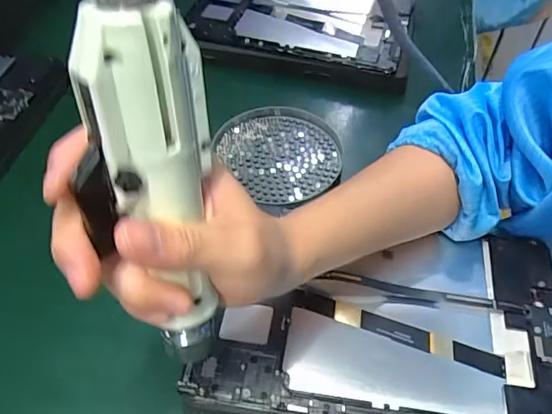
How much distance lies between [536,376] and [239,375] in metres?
0.19

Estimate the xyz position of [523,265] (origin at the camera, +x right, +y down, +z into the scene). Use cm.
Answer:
(18.1, 4.3, 34.9)

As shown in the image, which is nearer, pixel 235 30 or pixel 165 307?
pixel 165 307

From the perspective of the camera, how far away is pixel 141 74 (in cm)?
16.3

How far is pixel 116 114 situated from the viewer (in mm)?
171

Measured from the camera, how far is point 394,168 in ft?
1.08

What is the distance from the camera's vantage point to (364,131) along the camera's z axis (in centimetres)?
48.1

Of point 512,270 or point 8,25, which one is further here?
point 8,25

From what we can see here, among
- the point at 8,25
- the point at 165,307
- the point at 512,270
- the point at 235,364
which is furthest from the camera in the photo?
the point at 8,25

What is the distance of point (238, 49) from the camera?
518 millimetres

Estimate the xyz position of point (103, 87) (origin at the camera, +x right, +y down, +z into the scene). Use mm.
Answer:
(-57, -39, 164)

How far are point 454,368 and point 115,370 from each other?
8.56 inches

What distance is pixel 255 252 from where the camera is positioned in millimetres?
211

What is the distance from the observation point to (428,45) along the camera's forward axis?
1.767 ft

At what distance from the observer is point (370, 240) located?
30.6 centimetres

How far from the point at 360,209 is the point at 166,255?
14.2cm

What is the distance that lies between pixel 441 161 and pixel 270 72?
0.822 feet

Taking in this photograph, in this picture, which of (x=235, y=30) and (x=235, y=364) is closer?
(x=235, y=364)

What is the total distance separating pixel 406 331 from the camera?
0.32 metres

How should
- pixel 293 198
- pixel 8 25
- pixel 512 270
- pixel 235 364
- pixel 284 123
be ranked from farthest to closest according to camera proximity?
pixel 8 25, pixel 284 123, pixel 293 198, pixel 512 270, pixel 235 364

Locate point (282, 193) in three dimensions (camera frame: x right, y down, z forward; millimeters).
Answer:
(5, -11, 412)

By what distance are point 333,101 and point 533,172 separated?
0.25m

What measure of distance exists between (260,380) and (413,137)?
19.4 centimetres
